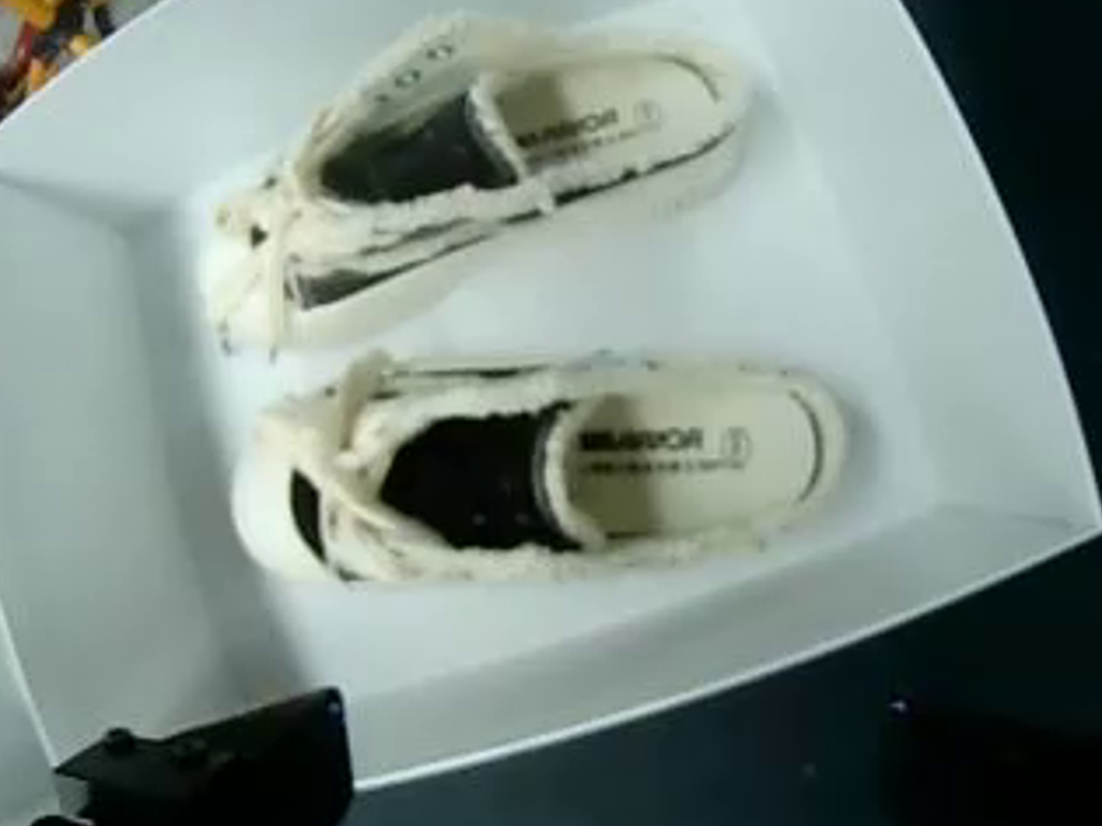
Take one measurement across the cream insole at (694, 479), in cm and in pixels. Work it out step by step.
True size ~ 5.6 cm
Edge pixels: (684, 391), (700, 530)
Apparent size = sqrt((700 - 684)**2 + (530 - 391)**2) = 140 px
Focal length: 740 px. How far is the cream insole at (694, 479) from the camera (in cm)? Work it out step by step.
Depth = focal length * true size / apparent size = 740 * 5.6 / 140 = 29.6 cm
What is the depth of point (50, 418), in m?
0.267
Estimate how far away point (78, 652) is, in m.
0.247
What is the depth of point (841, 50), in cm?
24.5
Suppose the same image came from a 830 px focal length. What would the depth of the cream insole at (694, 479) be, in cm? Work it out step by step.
Depth = focal length * true size / apparent size = 830 * 5.6 / 140 = 33.2 cm
